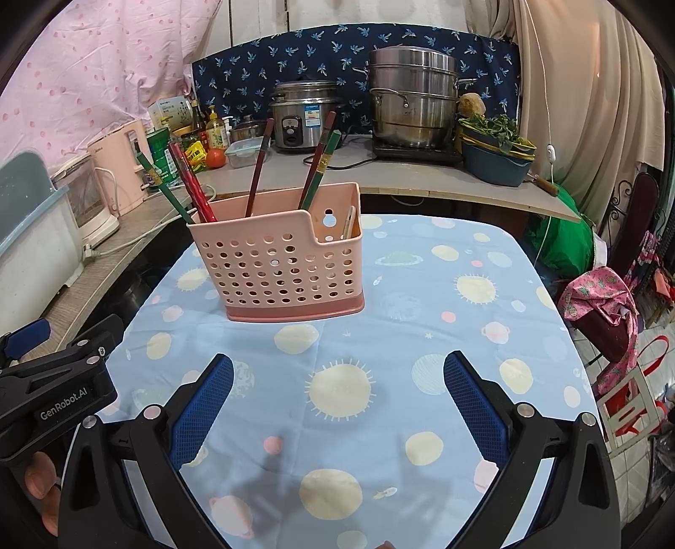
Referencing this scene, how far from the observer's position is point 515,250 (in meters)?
0.41

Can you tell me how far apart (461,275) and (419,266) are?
2.63 inches

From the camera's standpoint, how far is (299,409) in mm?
236

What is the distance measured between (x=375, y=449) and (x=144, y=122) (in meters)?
1.23

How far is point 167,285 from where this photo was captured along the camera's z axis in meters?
0.40

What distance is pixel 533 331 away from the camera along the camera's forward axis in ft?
0.90

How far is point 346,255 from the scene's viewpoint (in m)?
0.28

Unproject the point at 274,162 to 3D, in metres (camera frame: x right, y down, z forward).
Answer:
(-0.206, -0.387, 0.752)

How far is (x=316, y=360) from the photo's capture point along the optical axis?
278mm

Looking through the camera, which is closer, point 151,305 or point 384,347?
point 384,347

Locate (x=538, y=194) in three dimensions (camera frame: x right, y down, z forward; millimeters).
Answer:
(607, -273, 592)

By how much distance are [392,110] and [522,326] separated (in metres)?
0.65

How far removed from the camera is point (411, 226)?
47.9cm

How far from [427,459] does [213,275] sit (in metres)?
0.30

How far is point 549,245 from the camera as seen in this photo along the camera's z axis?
67.6 centimetres

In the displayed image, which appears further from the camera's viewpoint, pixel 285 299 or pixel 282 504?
pixel 285 299

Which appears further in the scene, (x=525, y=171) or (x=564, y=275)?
(x=564, y=275)

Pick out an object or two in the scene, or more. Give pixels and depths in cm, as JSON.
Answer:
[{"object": "pink perforated utensil holder", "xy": [279, 266], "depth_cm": 27.3}, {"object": "pale utensil", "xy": [349, 222], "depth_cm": 29.9}, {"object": "blue planet-print tablecloth", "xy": [422, 338], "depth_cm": 28.8}]
